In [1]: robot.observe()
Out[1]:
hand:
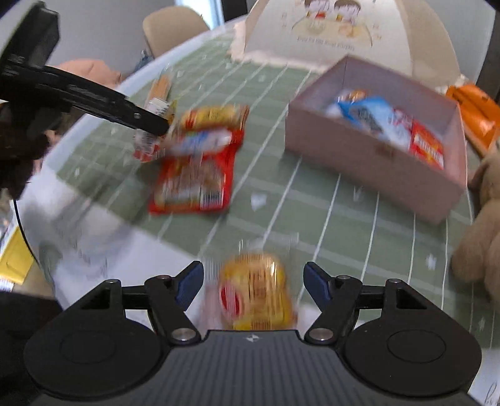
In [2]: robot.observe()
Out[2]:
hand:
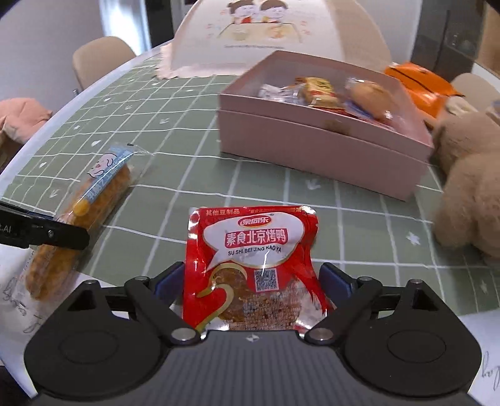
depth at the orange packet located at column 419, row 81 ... 282 mm
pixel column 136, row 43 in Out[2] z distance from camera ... 2080 mm
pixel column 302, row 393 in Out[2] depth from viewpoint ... 36 mm
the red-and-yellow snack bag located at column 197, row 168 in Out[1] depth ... 244 mm
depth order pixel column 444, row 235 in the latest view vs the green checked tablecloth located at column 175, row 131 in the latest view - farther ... the green checked tablecloth located at column 175, row 131 in the latest view
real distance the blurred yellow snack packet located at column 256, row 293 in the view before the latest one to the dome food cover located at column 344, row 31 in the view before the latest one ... 474 mm
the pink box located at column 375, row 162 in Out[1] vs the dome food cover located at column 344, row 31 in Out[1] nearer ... the pink box
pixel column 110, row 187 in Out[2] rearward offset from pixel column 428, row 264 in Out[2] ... 25 mm
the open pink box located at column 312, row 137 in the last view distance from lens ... 186 mm
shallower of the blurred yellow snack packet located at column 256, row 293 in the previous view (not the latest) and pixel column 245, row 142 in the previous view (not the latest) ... the blurred yellow snack packet located at column 256, row 293 in the previous view (not the latest)
